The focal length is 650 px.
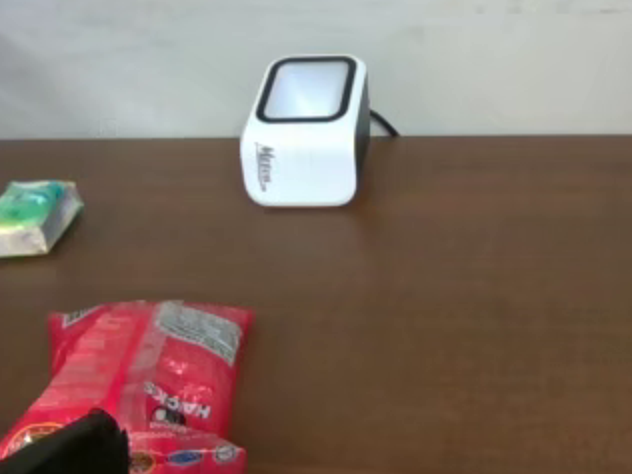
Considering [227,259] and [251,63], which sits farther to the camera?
[251,63]

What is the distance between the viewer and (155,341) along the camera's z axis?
13.34 inches

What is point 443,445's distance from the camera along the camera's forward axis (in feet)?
0.993

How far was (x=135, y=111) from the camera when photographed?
69.6 centimetres

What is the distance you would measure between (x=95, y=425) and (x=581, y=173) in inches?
19.31

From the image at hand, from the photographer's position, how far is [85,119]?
717mm

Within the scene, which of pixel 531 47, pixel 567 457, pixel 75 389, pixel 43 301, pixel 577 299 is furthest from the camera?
pixel 531 47

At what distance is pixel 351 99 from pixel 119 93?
0.283 m

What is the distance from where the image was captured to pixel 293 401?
13.61 inches

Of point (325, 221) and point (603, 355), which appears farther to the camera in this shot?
point (325, 221)

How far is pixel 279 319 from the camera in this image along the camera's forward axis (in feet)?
1.334

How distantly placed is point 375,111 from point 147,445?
1.378ft

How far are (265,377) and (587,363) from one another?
6.82 inches

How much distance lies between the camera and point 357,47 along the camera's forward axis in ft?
1.965

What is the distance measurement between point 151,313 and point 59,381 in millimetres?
59

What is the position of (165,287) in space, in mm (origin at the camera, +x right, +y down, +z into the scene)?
(-97, 33, 458)

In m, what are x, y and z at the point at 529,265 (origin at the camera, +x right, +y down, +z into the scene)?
(0.141, 0.019, 0.414)

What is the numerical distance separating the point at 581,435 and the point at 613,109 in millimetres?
376

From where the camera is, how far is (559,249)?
0.422 m

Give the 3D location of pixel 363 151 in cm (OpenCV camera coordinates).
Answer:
(4.1, -7.3, 54.7)

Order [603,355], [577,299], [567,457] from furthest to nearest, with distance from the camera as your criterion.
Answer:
[577,299] > [603,355] > [567,457]

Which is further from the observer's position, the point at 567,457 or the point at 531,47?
the point at 531,47

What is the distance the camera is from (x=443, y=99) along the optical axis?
23.72 inches
